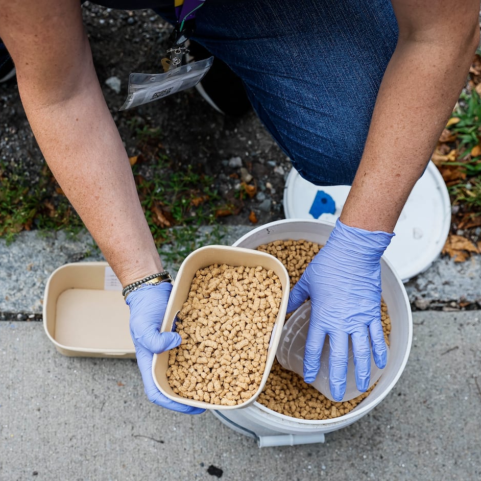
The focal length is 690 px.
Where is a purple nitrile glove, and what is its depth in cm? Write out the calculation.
Position in the image: (344, 305)
Opposite edges: (339, 401), (349, 227)
Size in pixels = sqrt((349 - 339)^2 + (401 - 227)^2) = 174 px
Actual size ≈ 21.7 cm
Distance = focal length * actual size / size in pixels = 690 * 21.7 / 174 = 86.1 cm
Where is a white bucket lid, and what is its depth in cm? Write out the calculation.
Position in the image: (408, 229)
Opposite edges: (284, 192), (448, 232)
Size in pixels = sqrt((448 - 284)^2 + (232 - 192)^2) = 169 px
Actual size ≈ 26.9 cm
Distance = focal length * actual size / size in pixels = 690 * 26.9 / 169 = 109.8 cm
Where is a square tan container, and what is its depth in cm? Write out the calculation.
Position in the image: (181, 296)
Opposite edges: (179, 402), (244, 249)
Size in pixels = sqrt((244 - 179)^2 + (402 - 249)^2) = 166 px
Actual size ≈ 20.2 cm
Distance = focal length * actual size / size in pixels = 690 * 20.2 / 166 = 84.0 cm
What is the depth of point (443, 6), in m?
0.736
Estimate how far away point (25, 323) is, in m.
1.077
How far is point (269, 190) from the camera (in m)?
1.147
